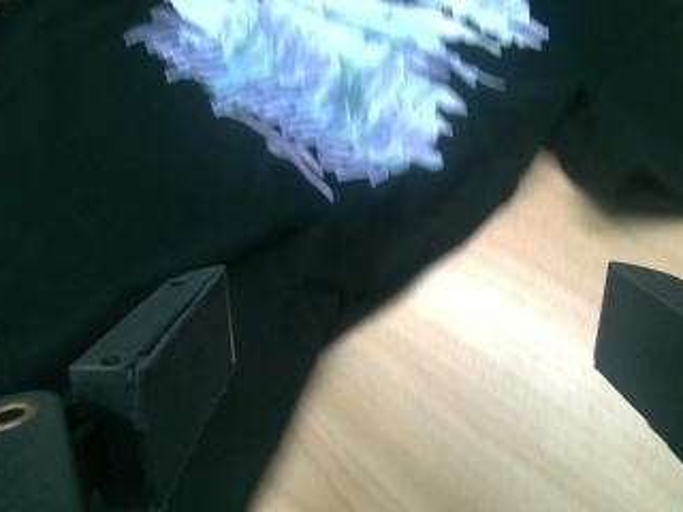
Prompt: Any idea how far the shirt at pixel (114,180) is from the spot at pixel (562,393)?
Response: ~22.8 centimetres

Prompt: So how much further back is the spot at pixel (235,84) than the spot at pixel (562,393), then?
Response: ~8.6 centimetres

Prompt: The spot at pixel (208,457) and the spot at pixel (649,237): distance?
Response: ~21.7 centimetres

